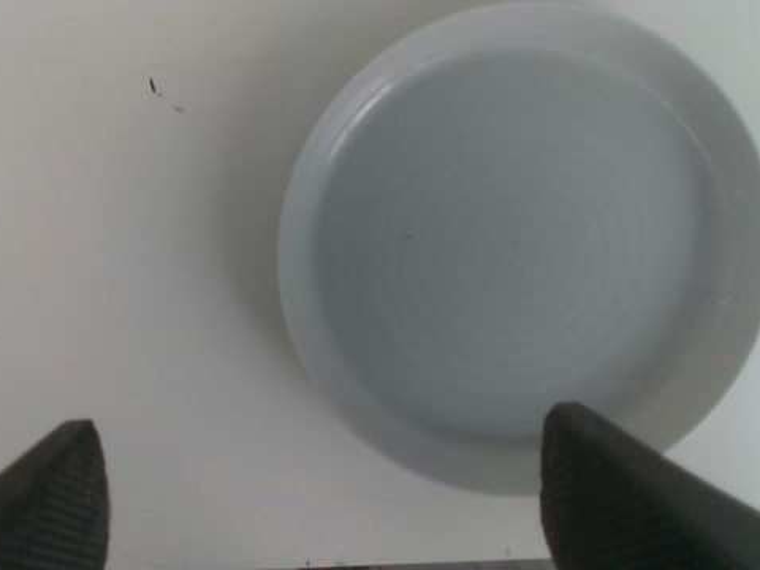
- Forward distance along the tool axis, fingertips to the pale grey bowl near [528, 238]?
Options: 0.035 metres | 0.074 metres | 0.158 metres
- 0.158 metres
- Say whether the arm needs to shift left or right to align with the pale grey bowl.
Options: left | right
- right
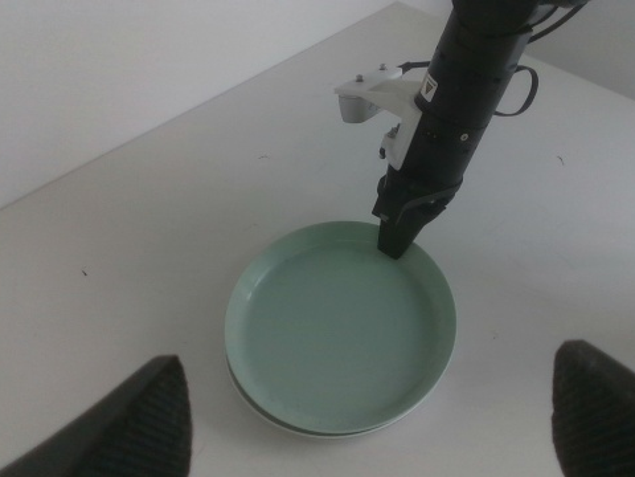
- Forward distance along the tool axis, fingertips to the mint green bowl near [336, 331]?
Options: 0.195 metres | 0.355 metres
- 0.355 metres
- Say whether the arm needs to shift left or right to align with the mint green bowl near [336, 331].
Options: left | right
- left
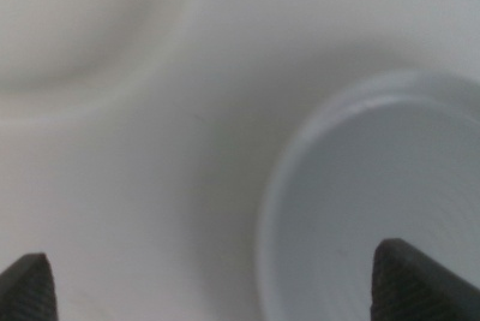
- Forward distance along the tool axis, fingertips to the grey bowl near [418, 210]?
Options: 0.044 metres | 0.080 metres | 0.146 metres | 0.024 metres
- 0.146 metres
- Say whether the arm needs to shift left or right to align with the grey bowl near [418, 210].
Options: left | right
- right
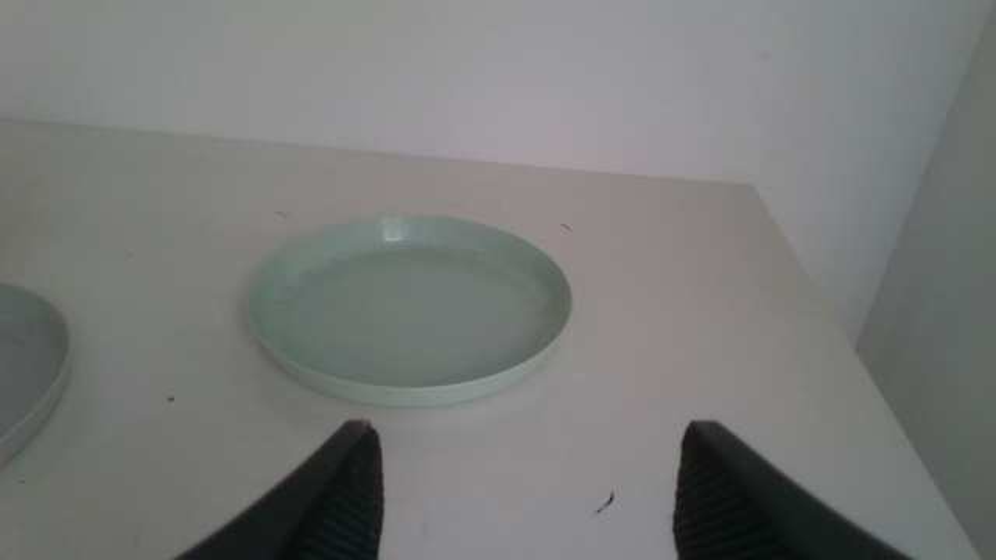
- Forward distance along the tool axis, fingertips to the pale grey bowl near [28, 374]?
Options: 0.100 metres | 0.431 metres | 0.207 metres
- 0.207 metres
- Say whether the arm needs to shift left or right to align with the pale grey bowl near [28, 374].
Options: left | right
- left
